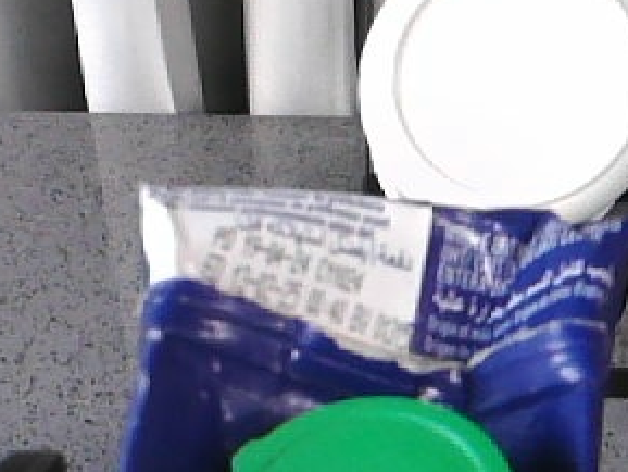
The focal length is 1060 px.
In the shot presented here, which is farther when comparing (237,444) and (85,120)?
(85,120)

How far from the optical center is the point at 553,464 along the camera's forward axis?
112mm

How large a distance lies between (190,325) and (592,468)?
1.84 inches

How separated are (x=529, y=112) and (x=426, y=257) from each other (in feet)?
0.532

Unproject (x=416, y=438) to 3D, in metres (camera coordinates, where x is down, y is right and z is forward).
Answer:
(0.021, 0.011, 0.110)

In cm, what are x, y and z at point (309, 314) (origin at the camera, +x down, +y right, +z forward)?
(0.9, 0.0, 12.8)

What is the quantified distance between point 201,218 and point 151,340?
18 mm

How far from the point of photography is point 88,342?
0.414 meters

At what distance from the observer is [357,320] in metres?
0.130

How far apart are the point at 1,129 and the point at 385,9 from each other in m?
0.297

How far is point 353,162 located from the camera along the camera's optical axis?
0.511 m

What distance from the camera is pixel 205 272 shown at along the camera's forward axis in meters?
0.127

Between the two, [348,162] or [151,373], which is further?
[348,162]

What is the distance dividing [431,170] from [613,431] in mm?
137

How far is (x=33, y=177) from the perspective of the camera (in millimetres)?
507

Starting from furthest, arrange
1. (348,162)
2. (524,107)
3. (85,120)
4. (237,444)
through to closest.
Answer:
1. (85,120)
2. (348,162)
3. (524,107)
4. (237,444)

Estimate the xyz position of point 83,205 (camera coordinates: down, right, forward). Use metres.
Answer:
(-0.014, -0.102, 0.486)

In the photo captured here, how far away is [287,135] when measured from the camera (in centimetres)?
53.4

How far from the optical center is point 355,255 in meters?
0.133

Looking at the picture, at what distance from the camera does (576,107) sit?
28.5cm

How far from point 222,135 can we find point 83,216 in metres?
0.088

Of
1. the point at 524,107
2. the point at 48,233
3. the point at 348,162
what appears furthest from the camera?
the point at 348,162

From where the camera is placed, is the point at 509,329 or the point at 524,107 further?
the point at 524,107
